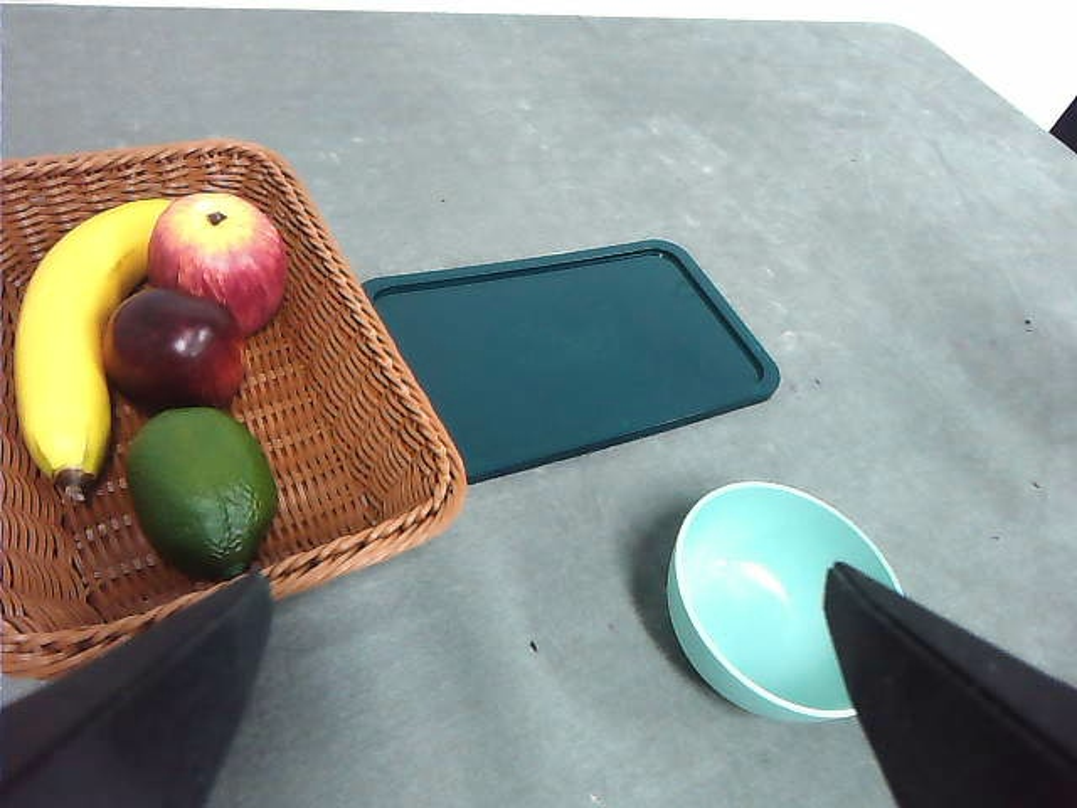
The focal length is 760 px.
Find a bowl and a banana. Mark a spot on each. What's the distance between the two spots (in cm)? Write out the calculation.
Bowl: pixel (758, 547), depth ~ 42.9 cm
Banana: pixel (95, 265), depth ~ 39.4 cm
Gap across the image ~ 38.2 cm
Depth gap = 42.9 - 39.4 = 3.5 cm
Total distance = sqrt(gap across the image**2 + depth gap**2) = sqrt(38.2**2 + 3.5**2) = 38.4 cm
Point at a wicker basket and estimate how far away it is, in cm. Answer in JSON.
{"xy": [367, 470], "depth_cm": 39.5}
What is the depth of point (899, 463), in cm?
52.2
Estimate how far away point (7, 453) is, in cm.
33.3
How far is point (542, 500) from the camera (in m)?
0.433
